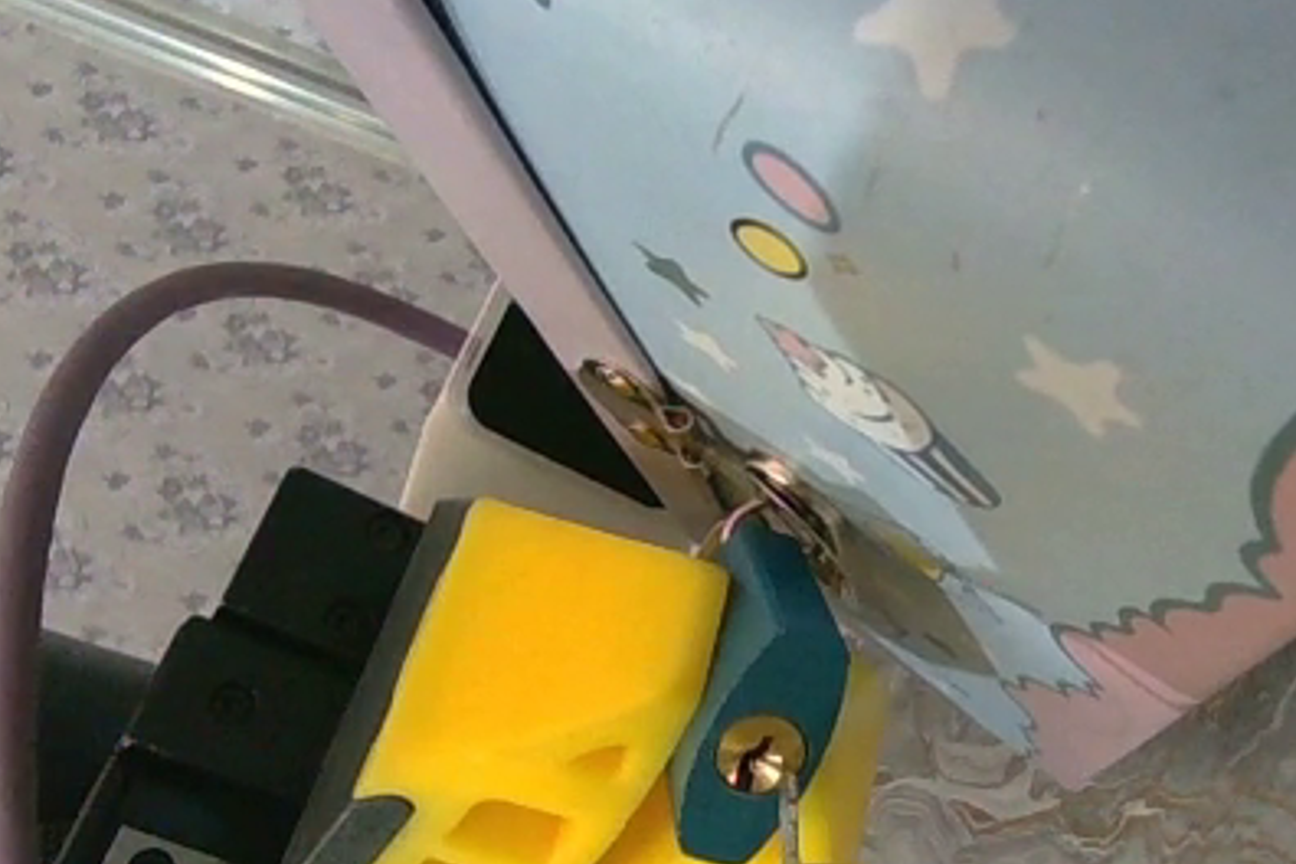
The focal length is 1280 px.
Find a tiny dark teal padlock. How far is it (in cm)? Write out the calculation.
Pixel: (783, 666)
Endpoints: (709, 686), (837, 716)
Size in pixels = √((837 − 709)² + (716 − 686)²) = 131 px
True size ≈ 1.3 cm
Depth = focal length × true size ÷ size in pixels = 1280 × 1.3 ÷ 131 = 12.7 cm
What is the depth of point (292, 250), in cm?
85.1
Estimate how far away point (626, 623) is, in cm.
12.3
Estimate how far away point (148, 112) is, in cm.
83.9
